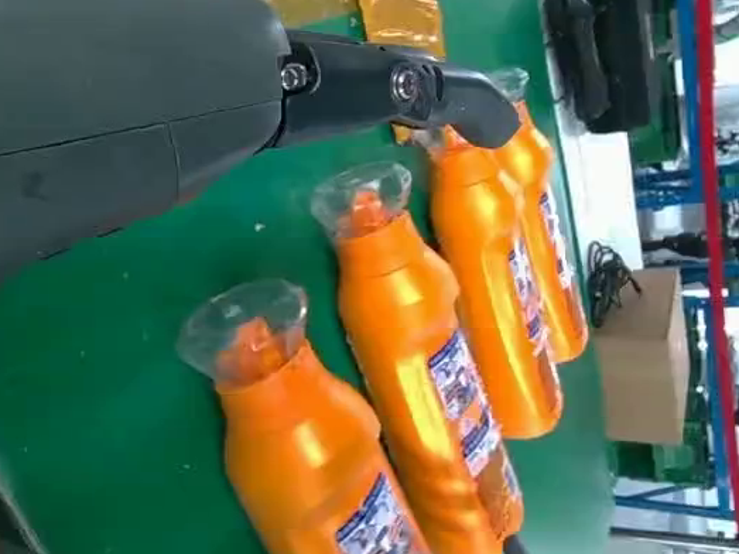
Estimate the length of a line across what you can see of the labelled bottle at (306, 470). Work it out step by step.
Real size ≈ 7.3 cm
Endpoints: (239, 499), (378, 440)
Size in the image = √((378 - 239)² + (499 - 440)²) = 151 px
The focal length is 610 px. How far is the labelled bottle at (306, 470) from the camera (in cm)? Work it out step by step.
Depth = focal length × real size / size in the image = 610 × 7.3 / 151 = 29.5 cm
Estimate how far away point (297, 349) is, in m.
0.28
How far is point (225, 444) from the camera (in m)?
0.30
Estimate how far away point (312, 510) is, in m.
0.28
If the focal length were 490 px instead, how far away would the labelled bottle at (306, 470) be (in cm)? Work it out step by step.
Depth = focal length × real size / size in the image = 490 × 7.3 / 151 = 23.7 cm
